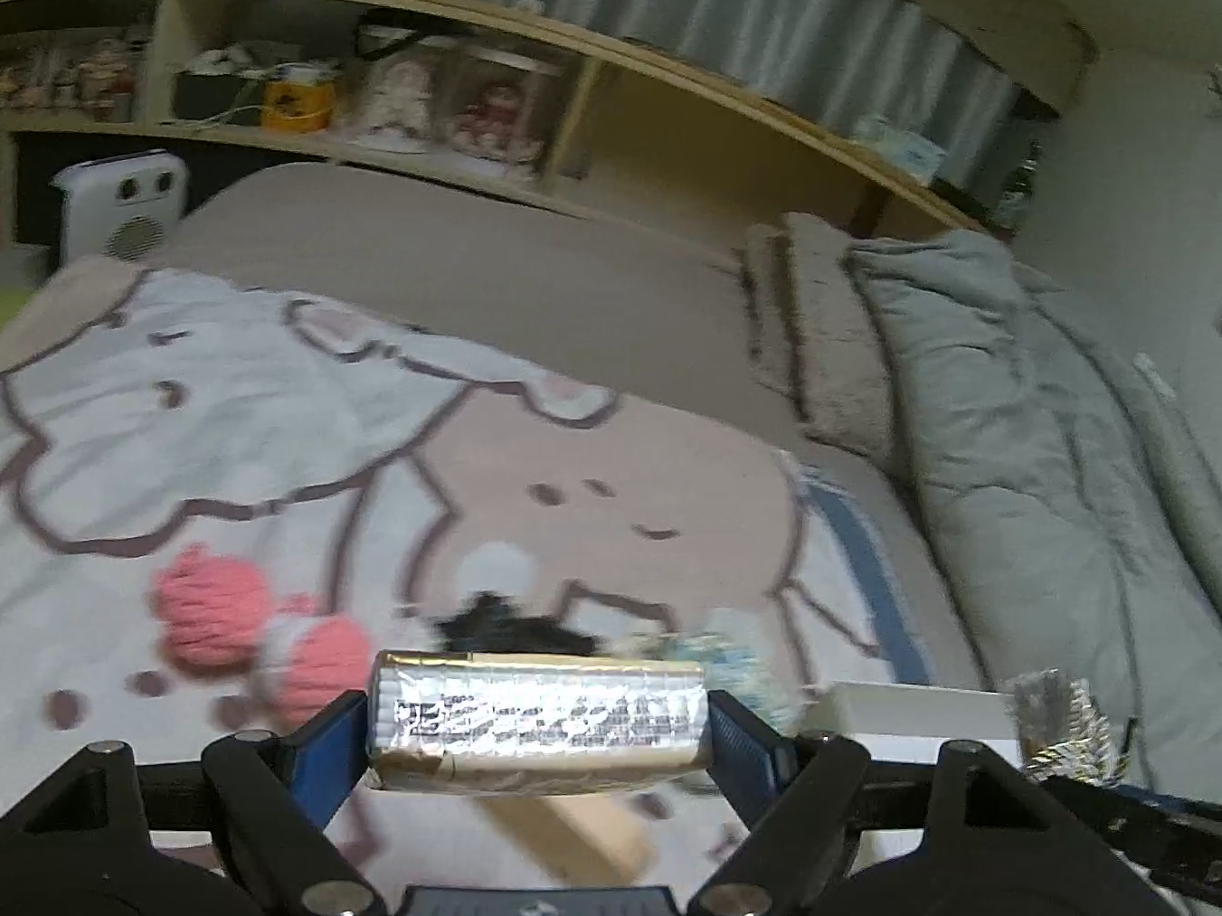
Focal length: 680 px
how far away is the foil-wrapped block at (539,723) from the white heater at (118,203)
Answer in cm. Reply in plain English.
Around 104.1 cm.
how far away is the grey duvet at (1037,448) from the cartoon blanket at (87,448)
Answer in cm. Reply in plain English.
Around 88.3 cm.
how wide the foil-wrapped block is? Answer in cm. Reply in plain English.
The foil-wrapped block: about 2.8 cm.
